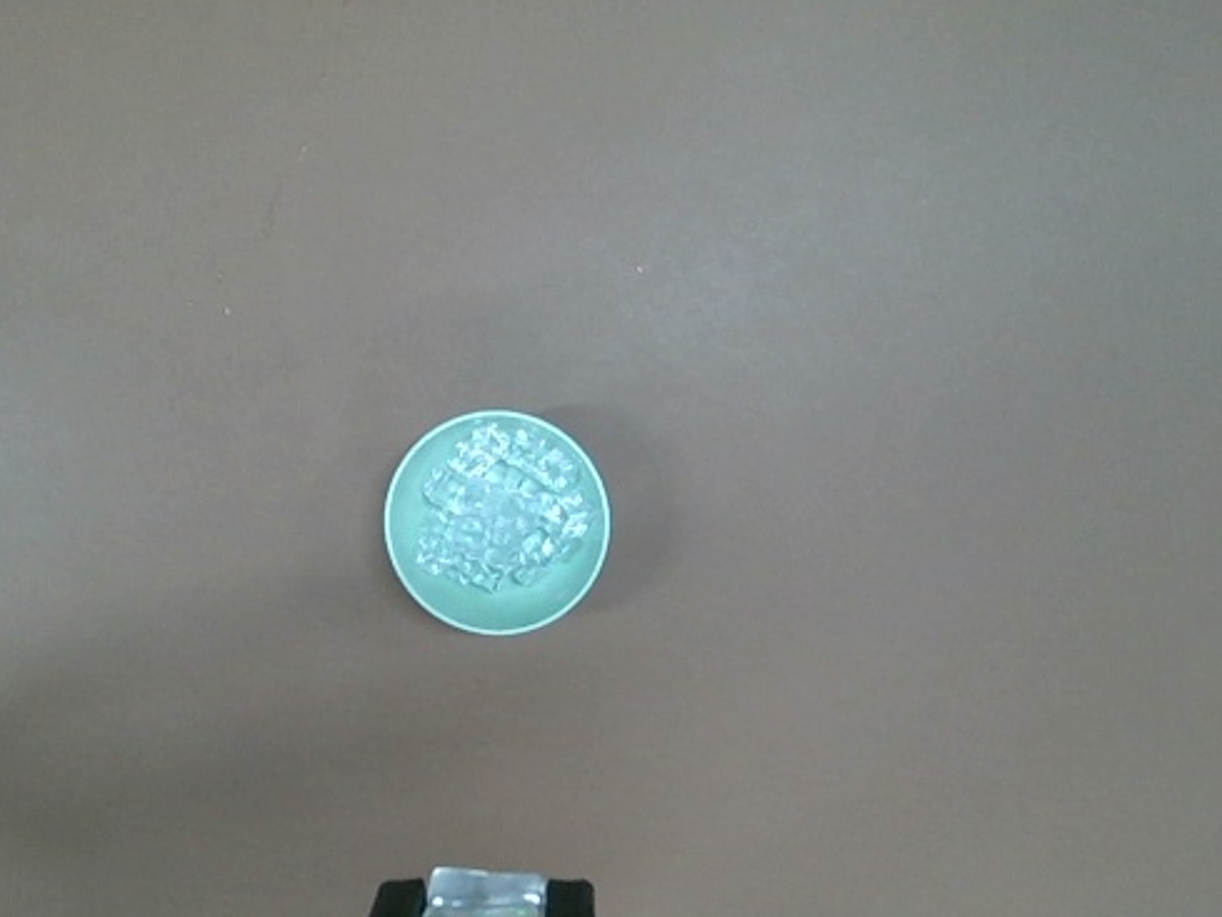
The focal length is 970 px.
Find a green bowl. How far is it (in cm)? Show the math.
Position in the image: (523, 608)
Edges: (386, 522), (608, 522)
Apparent size = 608 − 386 = 222 px
Actual size ≈ 13.6 cm
Distance from the camera = focal length × actual size / apparent size = 970 × 13.6 / 222 = 59.4 cm
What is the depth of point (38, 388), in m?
0.627
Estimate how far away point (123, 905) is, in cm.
68.9
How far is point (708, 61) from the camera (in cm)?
57.5
